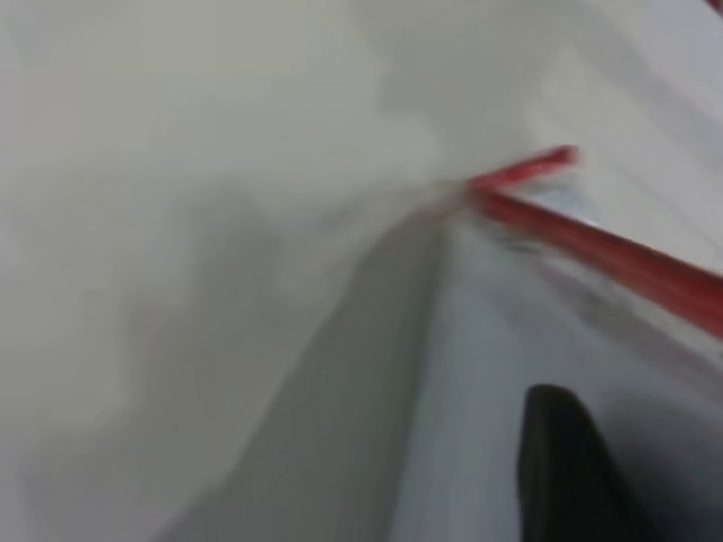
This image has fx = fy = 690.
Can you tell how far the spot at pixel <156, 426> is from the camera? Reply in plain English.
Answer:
I'd say 20.2 cm.
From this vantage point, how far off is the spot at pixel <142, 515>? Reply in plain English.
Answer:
Roughly 19.1 cm from the viewpoint.
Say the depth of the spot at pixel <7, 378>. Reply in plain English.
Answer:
18.7 cm, roughly.
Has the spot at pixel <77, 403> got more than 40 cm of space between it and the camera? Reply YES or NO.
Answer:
NO
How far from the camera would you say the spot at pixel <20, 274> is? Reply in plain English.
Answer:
Looks like 19.7 cm.
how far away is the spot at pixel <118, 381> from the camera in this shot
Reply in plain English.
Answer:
About 20.0 cm from the camera.
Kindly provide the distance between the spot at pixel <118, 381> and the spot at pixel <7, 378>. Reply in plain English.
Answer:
About 2.8 cm.
